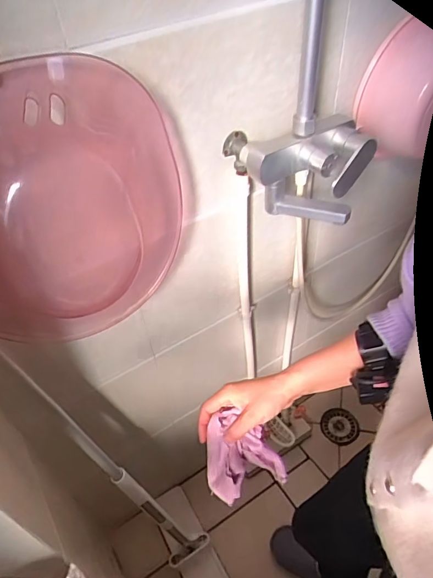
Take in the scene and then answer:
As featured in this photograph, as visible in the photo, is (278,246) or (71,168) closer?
(71,168)

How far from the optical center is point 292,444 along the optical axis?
5.133 feet

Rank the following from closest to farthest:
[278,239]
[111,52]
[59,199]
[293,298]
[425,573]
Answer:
1. [425,573]
2. [111,52]
3. [59,199]
4. [278,239]
5. [293,298]

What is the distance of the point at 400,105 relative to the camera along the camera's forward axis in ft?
2.563

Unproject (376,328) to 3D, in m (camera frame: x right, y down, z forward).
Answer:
(0.195, 0.048, 0.532)

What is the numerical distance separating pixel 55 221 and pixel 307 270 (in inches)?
27.56

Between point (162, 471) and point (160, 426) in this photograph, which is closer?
point (160, 426)

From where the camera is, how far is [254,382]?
56.4 centimetres

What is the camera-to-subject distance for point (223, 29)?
60.5 cm

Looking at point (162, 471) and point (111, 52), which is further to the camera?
point (162, 471)

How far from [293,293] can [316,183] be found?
1.019 feet

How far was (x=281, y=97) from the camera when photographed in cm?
73.6

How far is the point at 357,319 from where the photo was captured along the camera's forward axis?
1441 mm

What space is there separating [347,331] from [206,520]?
790 millimetres

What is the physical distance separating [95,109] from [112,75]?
5.2cm

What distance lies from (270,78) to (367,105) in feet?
0.737

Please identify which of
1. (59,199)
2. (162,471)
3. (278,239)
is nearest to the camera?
(59,199)

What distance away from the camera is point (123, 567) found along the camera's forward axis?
4.199 ft

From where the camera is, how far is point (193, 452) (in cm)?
146.1

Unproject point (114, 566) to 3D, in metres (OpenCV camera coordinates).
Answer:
(-0.295, 0.798, 1.253)

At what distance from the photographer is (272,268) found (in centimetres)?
102.3

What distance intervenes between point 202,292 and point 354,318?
2.352ft

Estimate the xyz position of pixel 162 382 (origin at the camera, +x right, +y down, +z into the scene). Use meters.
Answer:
(-0.133, 0.231, 1.071)
